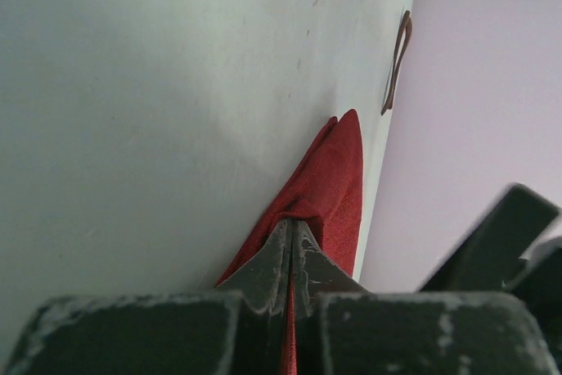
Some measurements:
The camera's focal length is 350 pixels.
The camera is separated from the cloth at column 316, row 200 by 17 centimeters.
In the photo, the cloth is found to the right of the gripper.
